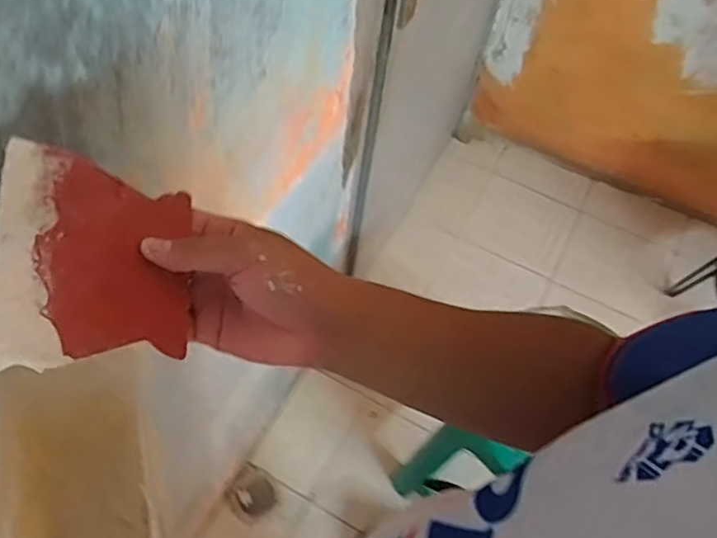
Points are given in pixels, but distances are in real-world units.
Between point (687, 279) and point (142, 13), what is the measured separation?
175.9 cm

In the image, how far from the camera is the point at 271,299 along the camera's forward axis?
37.8 centimetres

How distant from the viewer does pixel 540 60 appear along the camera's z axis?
6.428 ft

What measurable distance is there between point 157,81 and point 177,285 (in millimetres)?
276

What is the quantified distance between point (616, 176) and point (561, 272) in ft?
1.261

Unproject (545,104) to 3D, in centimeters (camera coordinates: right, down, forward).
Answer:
(57.5, -51.0, 205.2)

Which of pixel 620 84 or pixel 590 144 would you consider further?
pixel 590 144

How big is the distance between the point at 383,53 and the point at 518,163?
1.159 metres

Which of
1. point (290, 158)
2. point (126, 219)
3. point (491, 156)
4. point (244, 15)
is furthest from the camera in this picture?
point (491, 156)

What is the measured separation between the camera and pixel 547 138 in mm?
2123

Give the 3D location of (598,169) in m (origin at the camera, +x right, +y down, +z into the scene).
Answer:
(0.755, -0.315, 2.112)

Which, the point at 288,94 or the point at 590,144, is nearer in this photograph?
the point at 288,94

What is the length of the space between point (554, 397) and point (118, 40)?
1.407 ft

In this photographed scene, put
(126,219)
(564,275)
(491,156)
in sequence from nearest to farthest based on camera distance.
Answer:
1. (126,219)
2. (564,275)
3. (491,156)

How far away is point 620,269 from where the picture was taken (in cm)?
199.5

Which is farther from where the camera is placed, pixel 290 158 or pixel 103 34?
pixel 290 158

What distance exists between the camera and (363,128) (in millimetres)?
1229

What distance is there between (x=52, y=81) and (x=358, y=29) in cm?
60.2

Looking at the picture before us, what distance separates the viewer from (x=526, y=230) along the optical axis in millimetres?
2053

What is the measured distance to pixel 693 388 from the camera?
0.306 m

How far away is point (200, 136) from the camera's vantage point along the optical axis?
686 millimetres

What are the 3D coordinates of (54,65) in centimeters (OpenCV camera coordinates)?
(-21.7, -14.6, 44.8)

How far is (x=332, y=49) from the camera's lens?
93.2cm
